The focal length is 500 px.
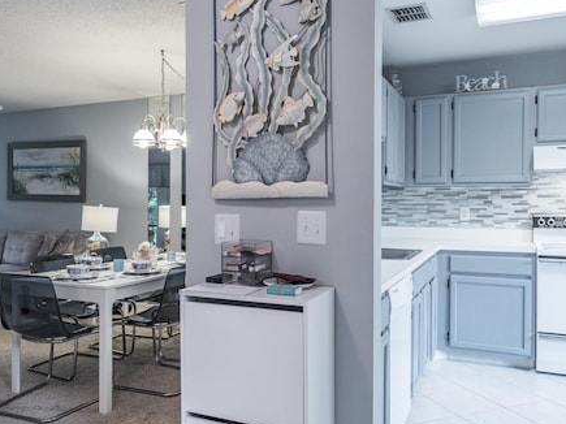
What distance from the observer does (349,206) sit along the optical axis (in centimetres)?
177

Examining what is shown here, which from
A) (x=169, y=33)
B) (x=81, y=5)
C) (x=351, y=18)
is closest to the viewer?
(x=351, y=18)

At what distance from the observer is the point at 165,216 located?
4639 millimetres

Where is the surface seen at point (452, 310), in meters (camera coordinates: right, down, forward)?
(1.30, 0.75, 3.92)

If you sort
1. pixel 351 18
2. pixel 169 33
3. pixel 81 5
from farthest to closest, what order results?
pixel 169 33, pixel 81 5, pixel 351 18

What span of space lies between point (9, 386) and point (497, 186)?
3.95 m

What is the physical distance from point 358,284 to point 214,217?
0.62 metres

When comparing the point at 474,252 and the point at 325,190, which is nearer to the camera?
the point at 325,190

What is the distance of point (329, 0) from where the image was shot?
1761mm

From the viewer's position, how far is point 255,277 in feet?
5.84

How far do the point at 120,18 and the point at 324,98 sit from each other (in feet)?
6.80

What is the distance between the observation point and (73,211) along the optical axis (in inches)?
243

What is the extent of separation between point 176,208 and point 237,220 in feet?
12.7

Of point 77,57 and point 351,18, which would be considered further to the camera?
point 77,57

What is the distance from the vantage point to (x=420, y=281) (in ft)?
10.0

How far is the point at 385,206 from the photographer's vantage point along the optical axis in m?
4.72

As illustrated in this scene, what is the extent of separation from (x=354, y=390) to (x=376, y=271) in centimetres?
43

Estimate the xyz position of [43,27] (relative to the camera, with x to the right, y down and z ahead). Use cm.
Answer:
(-162, -125, 334)

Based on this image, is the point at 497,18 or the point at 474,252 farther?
the point at 474,252

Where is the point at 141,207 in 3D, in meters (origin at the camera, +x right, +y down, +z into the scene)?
(-1.64, -0.05, 5.75)

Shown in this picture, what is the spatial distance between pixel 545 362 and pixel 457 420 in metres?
1.23

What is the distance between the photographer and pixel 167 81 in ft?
16.2

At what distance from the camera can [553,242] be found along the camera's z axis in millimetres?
4060
